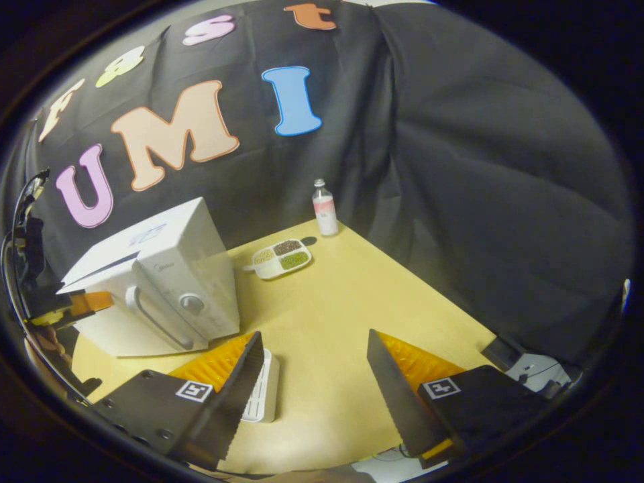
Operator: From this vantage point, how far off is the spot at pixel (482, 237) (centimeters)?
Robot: 59.3 cm from the camera.
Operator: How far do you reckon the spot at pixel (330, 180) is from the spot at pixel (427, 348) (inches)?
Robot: Straight line: 25.3 in.
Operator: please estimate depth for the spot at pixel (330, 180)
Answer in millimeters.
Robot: Close to 722 mm.
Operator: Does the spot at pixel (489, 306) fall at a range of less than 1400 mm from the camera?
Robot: Yes
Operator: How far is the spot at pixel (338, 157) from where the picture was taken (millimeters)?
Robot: Its depth is about 687 mm.
